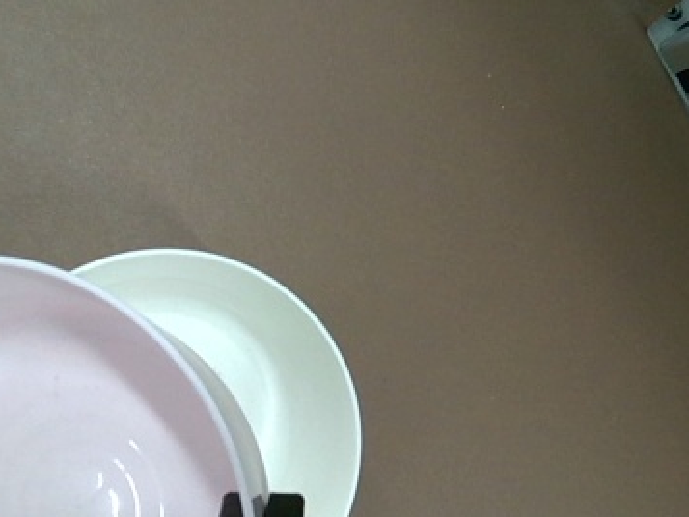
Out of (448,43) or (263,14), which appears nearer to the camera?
(263,14)

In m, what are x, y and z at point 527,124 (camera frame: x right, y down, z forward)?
(0.078, -0.057, 0.321)

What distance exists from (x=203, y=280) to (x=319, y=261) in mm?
58

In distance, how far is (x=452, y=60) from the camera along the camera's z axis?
1.021ft

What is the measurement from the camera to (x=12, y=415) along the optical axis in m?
0.171

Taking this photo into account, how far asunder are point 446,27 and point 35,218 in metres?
0.179

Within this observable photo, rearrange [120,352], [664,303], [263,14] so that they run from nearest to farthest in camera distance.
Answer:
1. [120,352]
2. [263,14]
3. [664,303]

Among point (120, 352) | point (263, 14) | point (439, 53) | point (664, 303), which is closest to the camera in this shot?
point (120, 352)

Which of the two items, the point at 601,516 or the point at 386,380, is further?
the point at 601,516

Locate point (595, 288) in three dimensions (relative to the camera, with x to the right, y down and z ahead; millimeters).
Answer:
(108, 13, 327)

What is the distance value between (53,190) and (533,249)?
0.630 feet

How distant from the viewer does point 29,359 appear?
0.169 meters

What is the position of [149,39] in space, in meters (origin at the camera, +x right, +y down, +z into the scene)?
(-0.071, -0.080, 0.268)

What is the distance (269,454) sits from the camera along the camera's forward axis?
10.12 inches

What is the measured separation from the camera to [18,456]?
0.172 meters

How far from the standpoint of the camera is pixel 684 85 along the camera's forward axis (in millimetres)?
344

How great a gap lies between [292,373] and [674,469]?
7.51 inches

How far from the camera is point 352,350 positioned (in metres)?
0.287

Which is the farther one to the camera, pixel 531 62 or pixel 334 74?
pixel 531 62

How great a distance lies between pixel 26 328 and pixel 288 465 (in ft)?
0.387

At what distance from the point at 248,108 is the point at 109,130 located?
5.2cm

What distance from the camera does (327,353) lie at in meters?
0.249

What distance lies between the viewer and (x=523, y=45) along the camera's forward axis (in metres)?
0.324
